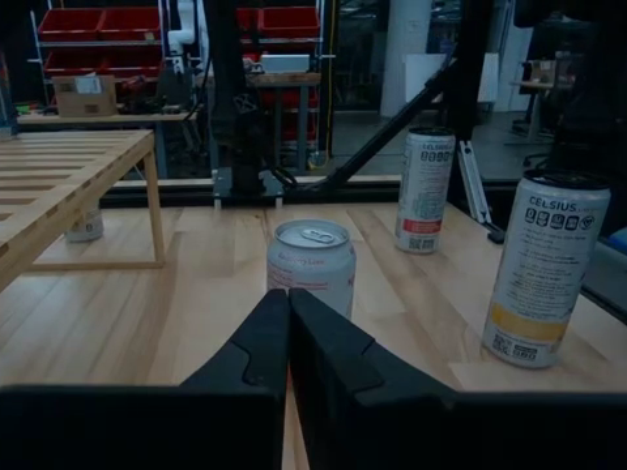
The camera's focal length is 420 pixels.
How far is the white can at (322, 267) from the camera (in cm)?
29.3
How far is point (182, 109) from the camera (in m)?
3.130
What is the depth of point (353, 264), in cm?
30.0
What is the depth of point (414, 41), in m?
4.407
